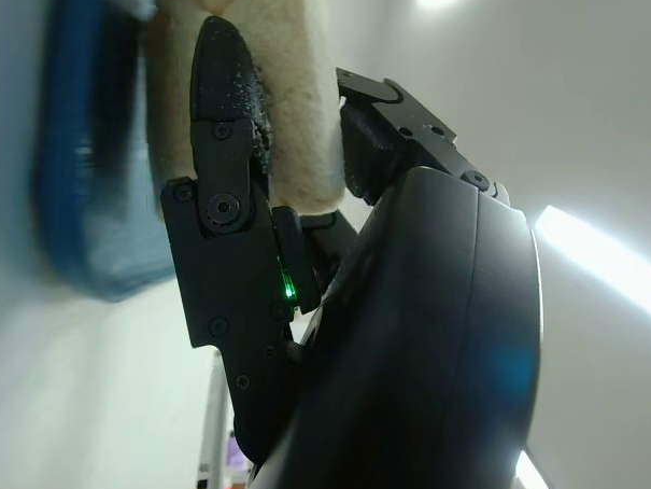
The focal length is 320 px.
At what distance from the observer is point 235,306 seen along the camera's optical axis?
7.3cm

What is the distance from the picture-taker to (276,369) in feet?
0.235

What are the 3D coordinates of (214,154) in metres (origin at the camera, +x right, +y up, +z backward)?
(-0.026, 0.021, -0.075)

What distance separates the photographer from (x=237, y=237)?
7.4cm

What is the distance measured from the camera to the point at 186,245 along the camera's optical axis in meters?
0.073

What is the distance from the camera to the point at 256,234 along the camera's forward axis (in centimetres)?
7.5

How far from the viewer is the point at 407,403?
55 millimetres

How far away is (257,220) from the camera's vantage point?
0.076 meters

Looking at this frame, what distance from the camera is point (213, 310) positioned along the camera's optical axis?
0.072m

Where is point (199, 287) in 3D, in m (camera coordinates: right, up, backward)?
(-0.029, -0.010, -0.072)

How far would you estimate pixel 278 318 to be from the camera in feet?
0.242

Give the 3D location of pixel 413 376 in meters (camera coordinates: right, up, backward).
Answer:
(0.015, -0.022, -0.056)
